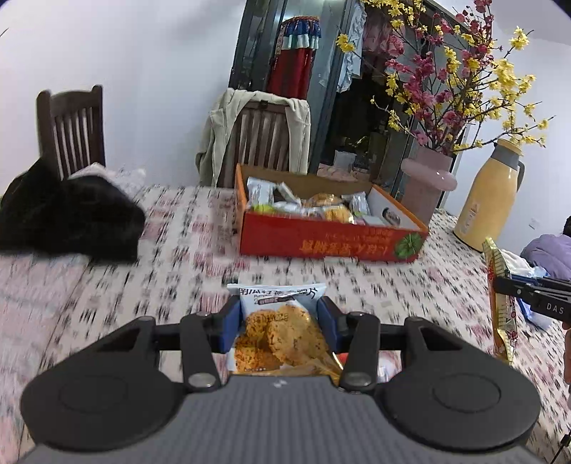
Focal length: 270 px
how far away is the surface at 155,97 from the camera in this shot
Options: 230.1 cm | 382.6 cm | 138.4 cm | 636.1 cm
138.4 cm
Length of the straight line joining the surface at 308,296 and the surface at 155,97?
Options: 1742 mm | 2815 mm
1742 mm
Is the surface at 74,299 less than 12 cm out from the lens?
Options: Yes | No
No
